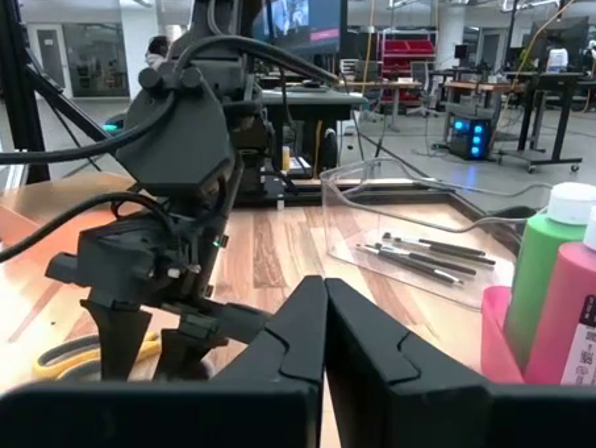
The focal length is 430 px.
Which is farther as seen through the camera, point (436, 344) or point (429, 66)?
point (429, 66)

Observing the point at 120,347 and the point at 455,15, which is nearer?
the point at 120,347

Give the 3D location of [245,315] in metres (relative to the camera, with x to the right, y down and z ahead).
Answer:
(-0.034, 0.059, 0.277)

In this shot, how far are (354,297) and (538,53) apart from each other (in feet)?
15.761

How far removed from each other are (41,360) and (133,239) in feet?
0.583

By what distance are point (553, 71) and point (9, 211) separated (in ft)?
15.106

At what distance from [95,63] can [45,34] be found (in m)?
0.486

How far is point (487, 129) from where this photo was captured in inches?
167.08

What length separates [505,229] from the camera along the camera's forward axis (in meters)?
0.635

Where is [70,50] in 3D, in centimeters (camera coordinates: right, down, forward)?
(-215.1, -163.5, 395.5)

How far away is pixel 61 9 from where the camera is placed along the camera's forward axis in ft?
12.621

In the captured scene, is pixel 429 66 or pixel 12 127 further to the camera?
pixel 429 66

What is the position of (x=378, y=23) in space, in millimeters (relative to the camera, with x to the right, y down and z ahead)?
(839, -2102, 4498)

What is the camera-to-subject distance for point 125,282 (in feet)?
0.827

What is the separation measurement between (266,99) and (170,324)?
0.918 m

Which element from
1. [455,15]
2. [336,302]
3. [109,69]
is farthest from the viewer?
[455,15]

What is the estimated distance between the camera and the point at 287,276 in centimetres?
51.7

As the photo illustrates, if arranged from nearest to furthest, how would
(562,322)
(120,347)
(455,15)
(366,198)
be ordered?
(562,322) < (120,347) < (366,198) < (455,15)

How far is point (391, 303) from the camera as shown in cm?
46.3

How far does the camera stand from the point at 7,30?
2.030 feet

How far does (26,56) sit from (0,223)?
0.266 meters

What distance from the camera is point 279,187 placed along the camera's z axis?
77.0cm

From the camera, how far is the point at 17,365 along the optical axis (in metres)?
0.353
